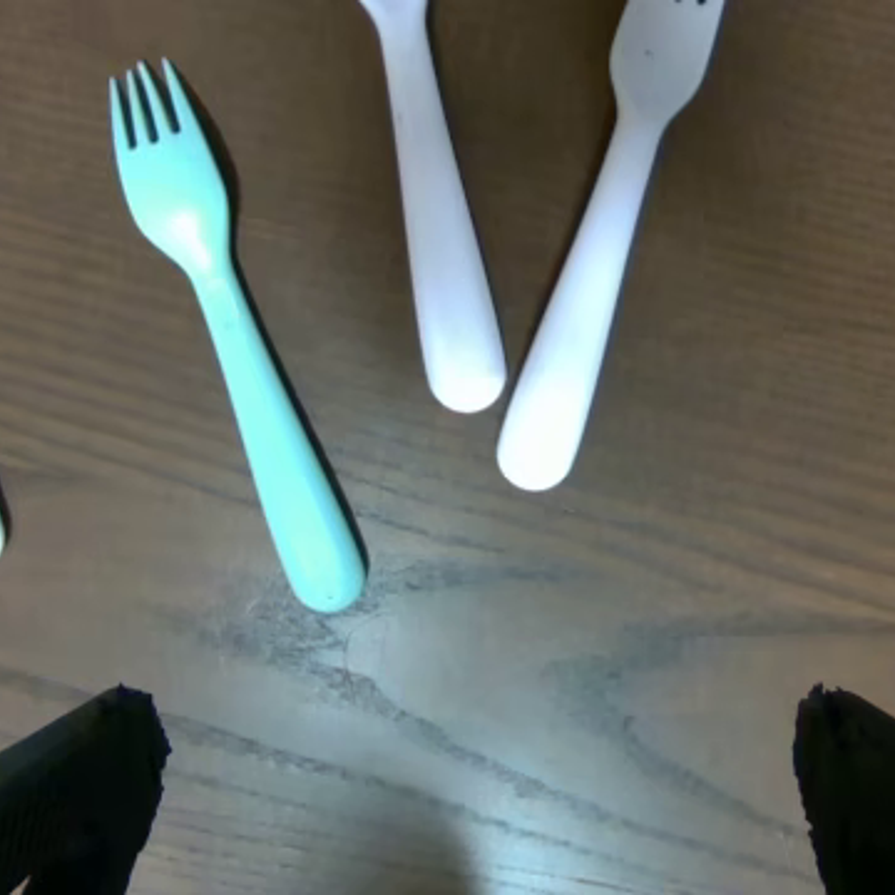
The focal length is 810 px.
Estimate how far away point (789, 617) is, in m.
0.243
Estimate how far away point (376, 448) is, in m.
0.234
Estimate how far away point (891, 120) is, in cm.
22.1
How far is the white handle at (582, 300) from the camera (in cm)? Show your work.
True size ≈ 10.5 cm
Edges: (524, 488), (638, 120)
Size in pixels = √((638 - 524)² + (488 - 120)²) = 385 px
Distance from the camera = focal length × true size / size in pixels = 810 × 10.5 / 385 = 22.1 cm
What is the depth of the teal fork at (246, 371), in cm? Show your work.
True size ≈ 15.8 cm
Edges: (127, 73), (341, 606)
Size in pixels = √((341 - 127)² + (606 - 73)²) = 574 px
Distance from the camera = focal length × true size / size in pixels = 810 × 15.8 / 574 = 22.3 cm
